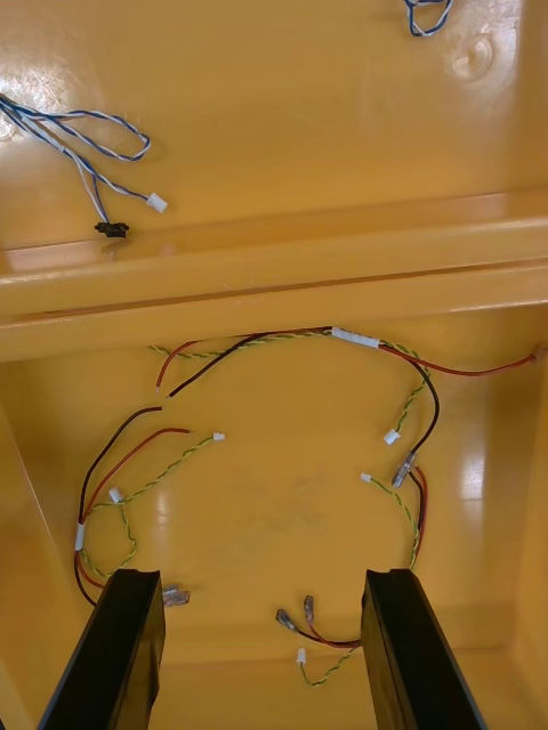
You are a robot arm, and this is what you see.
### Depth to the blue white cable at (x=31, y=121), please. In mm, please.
The depth is 195 mm.

